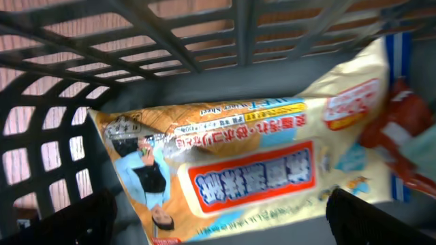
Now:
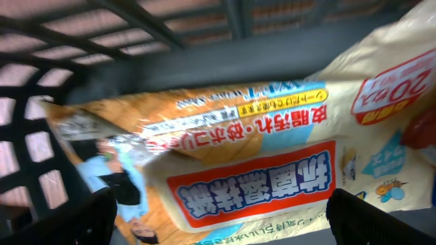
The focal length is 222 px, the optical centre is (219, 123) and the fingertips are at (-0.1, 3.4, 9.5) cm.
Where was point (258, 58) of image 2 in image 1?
[256, 82]
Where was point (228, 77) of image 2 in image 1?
[233, 95]
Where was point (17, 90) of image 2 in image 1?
[70, 101]
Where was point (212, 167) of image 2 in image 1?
[223, 159]
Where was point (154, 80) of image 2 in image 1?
[174, 96]
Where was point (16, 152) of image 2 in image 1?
[59, 151]
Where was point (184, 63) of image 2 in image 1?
[199, 84]
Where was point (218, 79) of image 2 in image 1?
[225, 96]
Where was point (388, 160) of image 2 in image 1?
[353, 158]
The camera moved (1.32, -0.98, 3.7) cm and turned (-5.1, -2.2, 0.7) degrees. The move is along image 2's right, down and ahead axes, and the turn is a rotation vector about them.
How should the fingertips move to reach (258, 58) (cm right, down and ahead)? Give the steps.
Same point in image 1: (256, 82)
Lens distortion: small
Corrected for the turn = (256, 82) rotated by (5.1, 2.2, -0.7) degrees = (265, 60)
Parallax in x = 265 − 258 = 7 px, too small to triangulate
Estimated depth ≈ 14.4 cm
Right of the camera = (x − centre x) × depth / focal length = (258 − 219) × 14.4 / 222 = 2.5 cm
Down from the camera = (y − centre y) × depth / focal length = (58 − 123) × 14.4 / 222 = -4.2 cm
Offset = (right, down, depth) − fingertips = (2.5, -4.2, 14.4) − (-0.1, 3.4, 9.5) = (2.6, -7.6, 4.9) cm
Between the fingers? no
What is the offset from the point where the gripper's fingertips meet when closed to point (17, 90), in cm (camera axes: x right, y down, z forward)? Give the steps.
Same point in image 1: (70, 101)
Lens distortion: small
Corrected for the turn = (70, 101) rotated by (5.1, 2.2, -0.7) degrees = (80, 83)
Parallax in x = 80 − 17 = 63 px
Pixels from centre = 80 − 219 = -139 px
Depth = (focal length × move right − pixels from centre × move ahead) / parallax = (222 × 1.32 − (-139) × 3.7) / 63 = (293.04 − (-514.3)) / 63 = 807.34 / 63 = 12.8 cm
Right of the camera ≈ -11.8 cm
Down from the camera ≈ -1.9 cm
Offset = (right, down, depth) − fingertips = (-11.8, -1.9, 12.8) − (-0.1, 3.4, 9.5) = (-11.7, -5.3, 3.3) cm
Between the fingers? no
